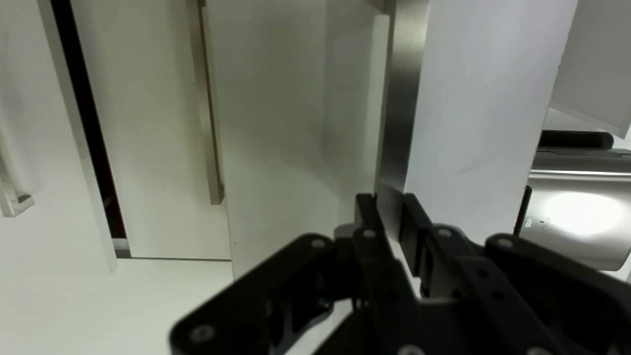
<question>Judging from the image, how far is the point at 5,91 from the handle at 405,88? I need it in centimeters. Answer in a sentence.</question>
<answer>The real-world distance between the point at 5,91 and the handle at 405,88 is approximately 49.4 centimetres.</answer>
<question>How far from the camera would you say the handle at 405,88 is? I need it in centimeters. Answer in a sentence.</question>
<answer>In camera coordinates, the handle at 405,88 has a depth of 15.0 centimetres.</answer>
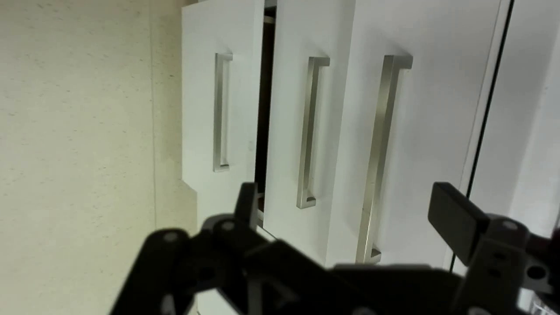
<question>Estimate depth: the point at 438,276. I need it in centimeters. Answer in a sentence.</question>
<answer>The point at 438,276 is at a depth of 9.3 centimetres.</answer>
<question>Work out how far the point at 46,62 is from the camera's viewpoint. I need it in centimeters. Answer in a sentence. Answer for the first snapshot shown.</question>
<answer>Measured from the camera, the point at 46,62 is 41.2 centimetres away.</answer>
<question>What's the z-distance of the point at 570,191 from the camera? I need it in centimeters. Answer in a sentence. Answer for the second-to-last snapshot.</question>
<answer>The camera sees the point at 570,191 at a depth of 101.1 centimetres.</answer>
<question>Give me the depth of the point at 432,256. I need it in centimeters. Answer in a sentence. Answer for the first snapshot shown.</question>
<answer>The photo places the point at 432,256 at a depth of 11.8 centimetres.</answer>
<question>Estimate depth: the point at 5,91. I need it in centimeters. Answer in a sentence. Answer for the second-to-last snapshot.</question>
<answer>Relative to the camera, the point at 5,91 sits at a depth of 42.7 centimetres.</answer>
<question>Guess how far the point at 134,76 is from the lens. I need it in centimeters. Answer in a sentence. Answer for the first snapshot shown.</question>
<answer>The point at 134,76 appears at a camera distance of 43.2 centimetres.</answer>
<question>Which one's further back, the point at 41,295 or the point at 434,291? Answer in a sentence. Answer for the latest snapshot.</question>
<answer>Between the point at 434,291 and the point at 41,295, the one that lies farther from the camera is the point at 41,295.</answer>
